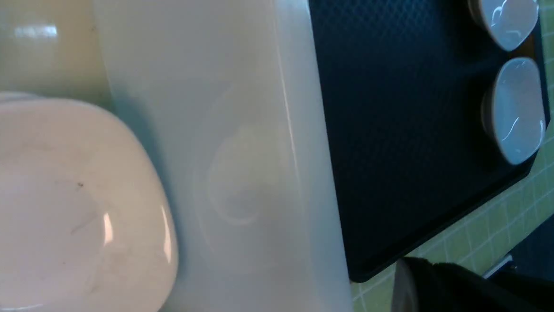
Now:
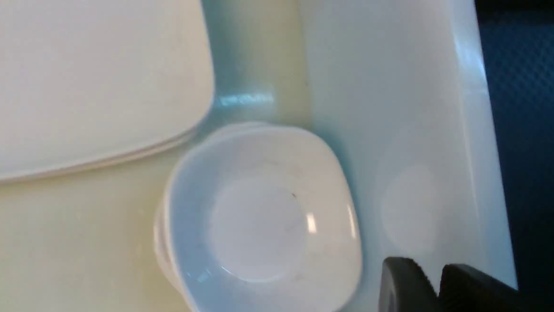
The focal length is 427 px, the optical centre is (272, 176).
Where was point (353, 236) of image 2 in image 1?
[167, 230]
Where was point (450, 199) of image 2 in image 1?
[274, 195]
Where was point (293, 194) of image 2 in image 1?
[77, 184]
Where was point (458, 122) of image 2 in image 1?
[278, 94]
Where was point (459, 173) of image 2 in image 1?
[283, 163]
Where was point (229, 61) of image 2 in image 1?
out of view
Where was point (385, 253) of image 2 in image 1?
[207, 248]
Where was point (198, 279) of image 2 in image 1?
out of view
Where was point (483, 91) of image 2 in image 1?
[308, 48]
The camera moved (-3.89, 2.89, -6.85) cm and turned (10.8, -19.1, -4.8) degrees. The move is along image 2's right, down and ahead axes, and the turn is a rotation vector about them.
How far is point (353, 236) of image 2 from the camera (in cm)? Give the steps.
Match in image 1: (167, 230)
Lens distortion: small
With the camera's turn undone = (167, 230) rotated by (-10.8, 19.1, 4.8) degrees = (303, 309)
Parallax in y = 309 - 236 = 73 px
Pixels from centre = 309 - 176 = 133 px
Depth = (focal length * move down - pixels from centre * move ahead) / parallax = (427 * 2.89 - 133 * (-6.85)) / 73 = (1234.03 - (-911.05)) / 73 = 2145.08 / 73 = 29.4 cm
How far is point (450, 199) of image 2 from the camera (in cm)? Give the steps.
Match in image 1: (274, 195)
Lens distortion: small
With the camera's turn undone = (274, 195) rotated by (-10.8, 19.1, 4.8) degrees = (419, 288)
Parallax in y = 288 - 199 = 89 px
Pixels from centre = 288 - 176 = 112 px
Depth = (focal length * move down - pixels from centre * move ahead) / parallax = (427 * 2.89 - 112 * (-6.85)) / 89 = (1234.03 - (-767.2)) / 89 = 2001.23 / 89 = 22.5 cm
